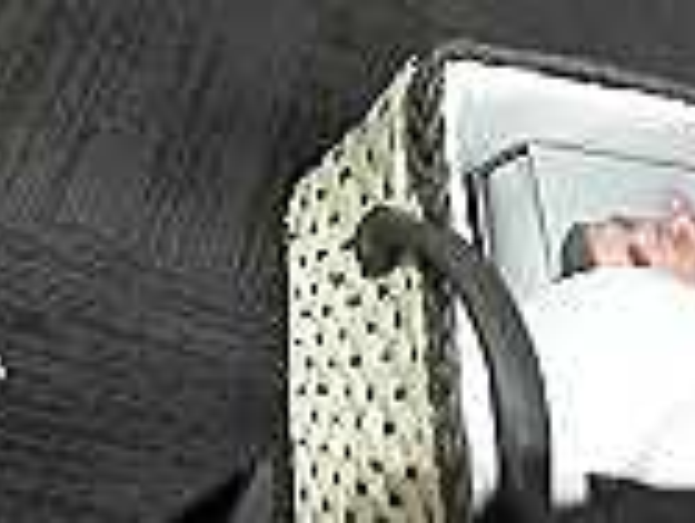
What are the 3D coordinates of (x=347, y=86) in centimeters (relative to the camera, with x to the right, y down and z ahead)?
(0.0, -13.6, 39.2)

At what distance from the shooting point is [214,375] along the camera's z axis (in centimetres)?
30.2

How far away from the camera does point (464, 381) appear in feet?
0.57

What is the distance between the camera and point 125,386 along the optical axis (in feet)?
0.92

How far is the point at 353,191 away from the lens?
245 mm

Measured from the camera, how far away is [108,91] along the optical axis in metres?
0.31

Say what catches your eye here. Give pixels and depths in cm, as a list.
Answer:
- basket (375, 347): 22.4 cm

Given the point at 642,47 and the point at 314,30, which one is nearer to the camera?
the point at 314,30

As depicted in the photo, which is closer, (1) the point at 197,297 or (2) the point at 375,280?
(2) the point at 375,280

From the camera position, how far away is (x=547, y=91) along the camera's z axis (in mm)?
225

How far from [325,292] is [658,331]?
0.15 m

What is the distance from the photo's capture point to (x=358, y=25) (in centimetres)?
41.0

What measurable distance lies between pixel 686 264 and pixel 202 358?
0.29 metres

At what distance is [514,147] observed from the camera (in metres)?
0.27

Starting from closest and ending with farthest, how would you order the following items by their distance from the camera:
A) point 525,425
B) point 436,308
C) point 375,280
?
point 525,425, point 436,308, point 375,280

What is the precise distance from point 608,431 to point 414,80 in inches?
5.90

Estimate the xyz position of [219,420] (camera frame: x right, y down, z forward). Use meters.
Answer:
(-0.078, 0.096, 0.298)

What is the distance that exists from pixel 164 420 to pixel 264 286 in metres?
0.10
